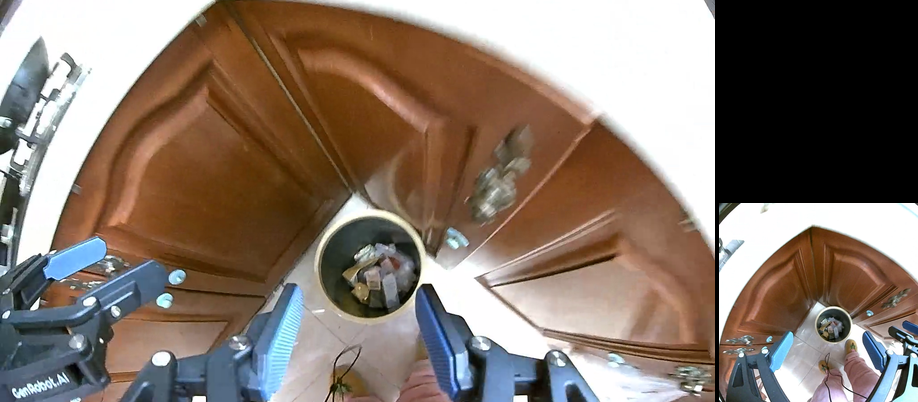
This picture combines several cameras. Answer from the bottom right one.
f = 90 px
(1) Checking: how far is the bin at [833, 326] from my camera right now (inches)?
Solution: 27.0 inches
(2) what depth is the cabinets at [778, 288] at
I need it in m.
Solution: 0.269 metres
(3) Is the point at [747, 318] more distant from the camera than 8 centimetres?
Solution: yes
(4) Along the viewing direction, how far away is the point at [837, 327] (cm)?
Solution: 69.1 centimetres
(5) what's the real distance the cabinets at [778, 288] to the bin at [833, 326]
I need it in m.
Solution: 0.528 metres
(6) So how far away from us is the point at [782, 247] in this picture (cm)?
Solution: 17.9 centimetres
